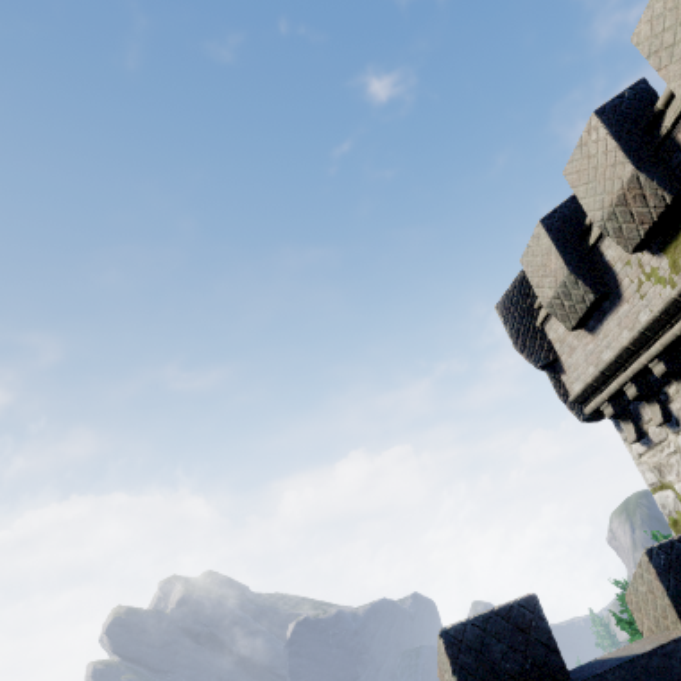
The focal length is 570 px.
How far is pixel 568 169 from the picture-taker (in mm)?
8902

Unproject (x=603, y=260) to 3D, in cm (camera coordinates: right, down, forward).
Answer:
(458, -143, 953)

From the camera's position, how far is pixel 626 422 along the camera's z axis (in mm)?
10815

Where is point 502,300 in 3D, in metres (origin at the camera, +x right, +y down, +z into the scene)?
(3.79, -1.01, 12.96)

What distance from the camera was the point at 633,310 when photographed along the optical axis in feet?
29.9

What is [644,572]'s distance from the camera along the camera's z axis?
7.88 meters

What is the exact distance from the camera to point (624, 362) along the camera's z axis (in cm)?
987

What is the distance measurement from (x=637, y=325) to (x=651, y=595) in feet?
13.1

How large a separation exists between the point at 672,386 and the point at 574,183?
3813 millimetres

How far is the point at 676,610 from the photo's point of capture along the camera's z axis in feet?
24.4

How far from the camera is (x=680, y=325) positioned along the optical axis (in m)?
8.26

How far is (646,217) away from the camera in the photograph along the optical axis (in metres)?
7.77

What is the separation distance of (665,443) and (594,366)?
1.78 m

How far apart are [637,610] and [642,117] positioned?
23.5ft

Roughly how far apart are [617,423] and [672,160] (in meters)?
5.78

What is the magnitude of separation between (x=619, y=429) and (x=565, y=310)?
2.83 metres

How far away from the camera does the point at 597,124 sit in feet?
26.0

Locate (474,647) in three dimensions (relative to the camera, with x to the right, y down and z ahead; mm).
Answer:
(1669, 3685, 7256)
